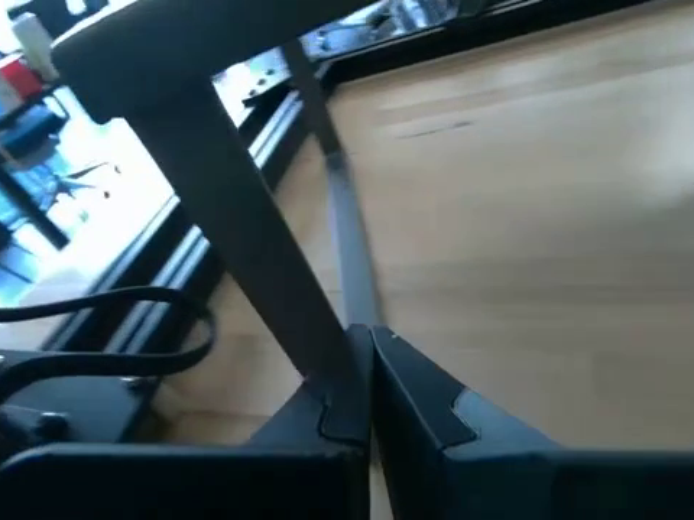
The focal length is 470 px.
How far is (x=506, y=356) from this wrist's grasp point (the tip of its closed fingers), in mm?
70

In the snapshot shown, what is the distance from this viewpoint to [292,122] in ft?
1.088

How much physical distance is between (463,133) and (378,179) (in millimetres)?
56

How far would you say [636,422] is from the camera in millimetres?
131

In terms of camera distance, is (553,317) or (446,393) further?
(553,317)

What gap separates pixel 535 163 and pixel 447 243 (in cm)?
6.3

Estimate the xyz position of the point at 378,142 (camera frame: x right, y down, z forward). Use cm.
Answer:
(1.9, -7.5, 30.0)

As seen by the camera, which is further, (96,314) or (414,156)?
(414,156)

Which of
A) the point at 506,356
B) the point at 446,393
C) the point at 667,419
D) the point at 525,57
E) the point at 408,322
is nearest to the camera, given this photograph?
the point at 446,393

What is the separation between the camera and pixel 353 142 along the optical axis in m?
0.312

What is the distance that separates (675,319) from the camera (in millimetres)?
149

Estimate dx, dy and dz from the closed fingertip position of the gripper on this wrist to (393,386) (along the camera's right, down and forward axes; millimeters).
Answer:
(3, 0, -34)

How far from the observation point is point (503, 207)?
0.694ft

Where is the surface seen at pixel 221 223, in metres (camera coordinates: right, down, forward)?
(-0.021, -0.006, 0.076)

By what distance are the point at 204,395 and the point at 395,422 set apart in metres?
0.133

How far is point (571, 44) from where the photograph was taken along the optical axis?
30.7 cm

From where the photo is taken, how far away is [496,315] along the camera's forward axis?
0.564ft

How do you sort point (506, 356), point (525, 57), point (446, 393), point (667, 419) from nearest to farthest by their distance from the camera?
1. point (446, 393)
2. point (667, 419)
3. point (506, 356)
4. point (525, 57)

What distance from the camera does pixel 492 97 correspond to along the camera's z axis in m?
0.292

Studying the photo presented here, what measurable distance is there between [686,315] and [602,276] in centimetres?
2.8

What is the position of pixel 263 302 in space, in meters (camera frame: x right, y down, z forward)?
(-0.015, 0.008, 0.085)

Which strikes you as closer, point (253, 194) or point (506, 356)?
point (253, 194)

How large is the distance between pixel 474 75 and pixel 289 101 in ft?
0.445

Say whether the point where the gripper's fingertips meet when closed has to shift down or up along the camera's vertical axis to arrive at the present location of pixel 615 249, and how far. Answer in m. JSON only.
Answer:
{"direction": "up", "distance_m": 0.024}

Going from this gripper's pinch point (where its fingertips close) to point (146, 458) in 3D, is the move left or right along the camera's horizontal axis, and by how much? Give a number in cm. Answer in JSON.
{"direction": "left", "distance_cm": 1.9}

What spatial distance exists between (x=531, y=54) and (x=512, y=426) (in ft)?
1.040

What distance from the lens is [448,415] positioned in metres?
0.064
